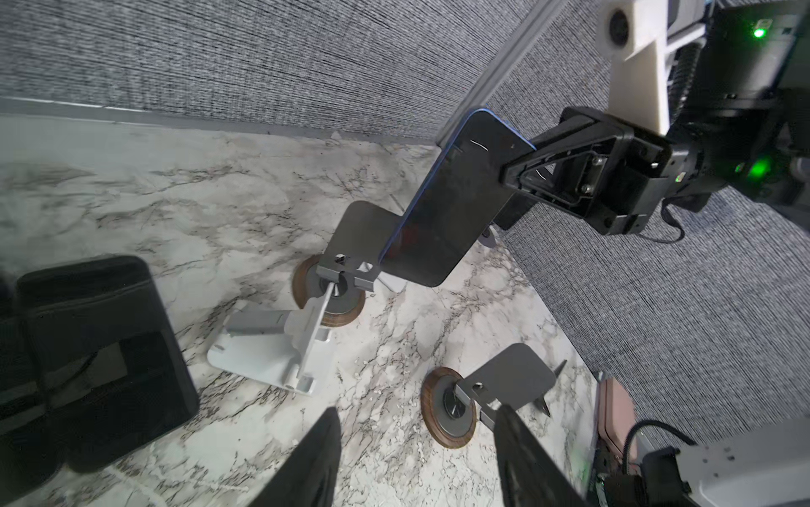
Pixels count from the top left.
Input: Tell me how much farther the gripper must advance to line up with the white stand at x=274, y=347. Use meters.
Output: ~0.157m
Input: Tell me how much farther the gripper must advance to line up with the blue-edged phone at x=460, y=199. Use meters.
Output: ~0.168m
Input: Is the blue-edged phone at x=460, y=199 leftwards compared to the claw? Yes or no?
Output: no
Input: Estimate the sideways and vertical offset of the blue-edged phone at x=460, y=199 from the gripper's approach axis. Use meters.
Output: right by 0.039m / up by 0.024m
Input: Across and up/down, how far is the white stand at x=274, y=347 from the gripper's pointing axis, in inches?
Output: left by 5.5in / down by 4.4in
